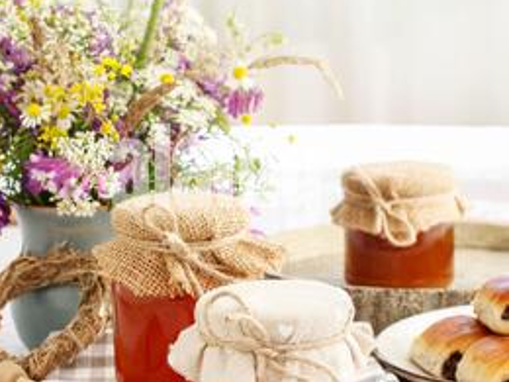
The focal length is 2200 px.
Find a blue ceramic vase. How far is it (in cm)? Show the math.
Pixel: (42, 241)
Opposite edges: (30, 347), (67, 216)
Apparent size = √((67 − 30)² + (347 − 216)²) = 136 px
Physical size ≈ 9.0 cm
Distance from the camera = focal length × physical size ÷ apparent size = 2200 × 9.0 ÷ 136 = 145.6 cm
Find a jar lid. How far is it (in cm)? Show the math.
Pixel: (273, 341)
Opposite edges: (171, 349), (372, 337)
Apparent size = √((372 − 171)² + (349 − 337)²) = 201 px
Physical size ≈ 11.0 cm
Distance from the camera = focal length × physical size ÷ apparent size = 2200 × 11.0 ÷ 201 = 120.4 cm
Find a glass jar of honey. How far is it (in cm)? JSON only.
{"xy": [173, 283], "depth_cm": 129.1}
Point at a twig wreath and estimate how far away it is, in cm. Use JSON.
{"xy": [18, 285], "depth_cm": 145.1}
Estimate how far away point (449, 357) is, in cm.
133.9
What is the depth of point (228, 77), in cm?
147.3
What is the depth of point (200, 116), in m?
1.434
